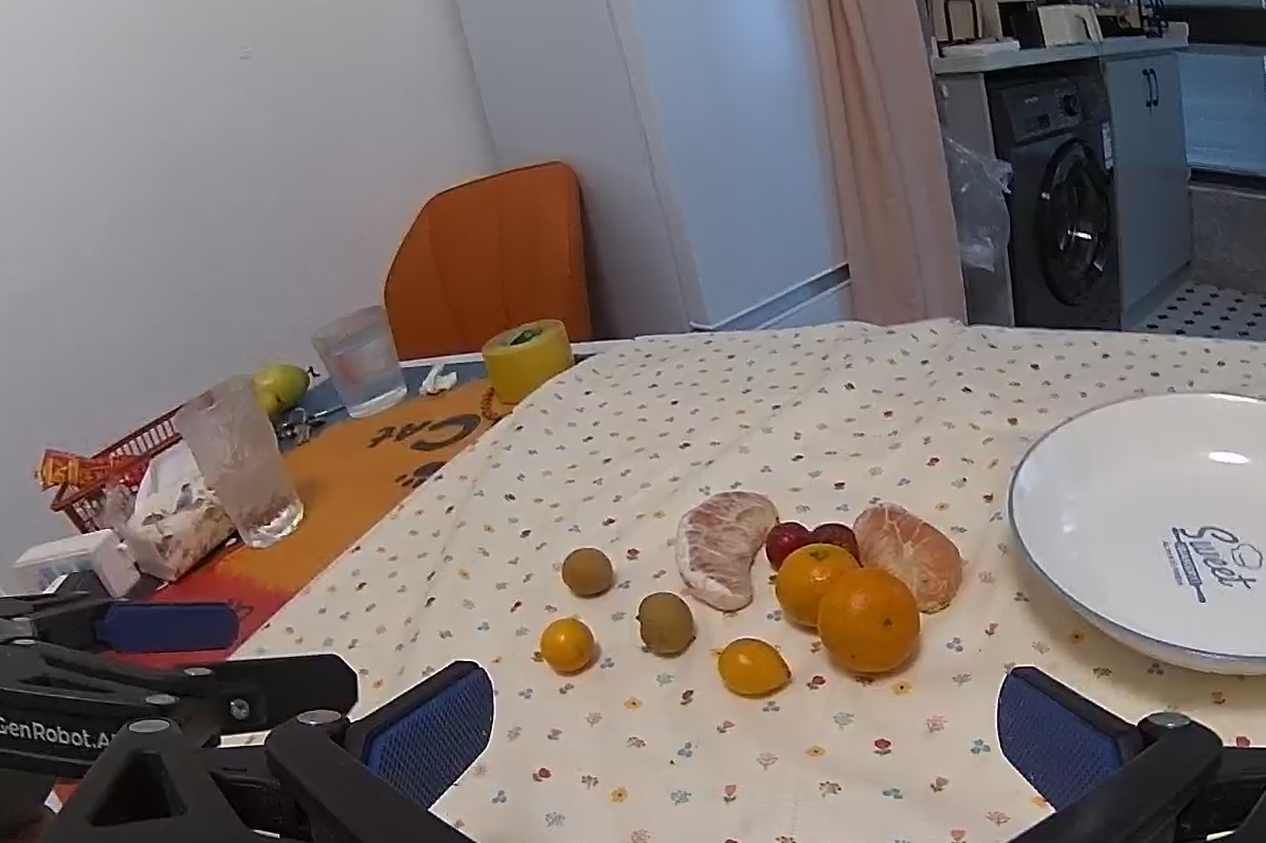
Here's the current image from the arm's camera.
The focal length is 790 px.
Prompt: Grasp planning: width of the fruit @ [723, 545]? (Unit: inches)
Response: 1.7

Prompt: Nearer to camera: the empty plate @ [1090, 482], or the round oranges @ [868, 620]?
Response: round oranges

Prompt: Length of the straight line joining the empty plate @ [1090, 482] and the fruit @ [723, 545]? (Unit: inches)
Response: 7.5

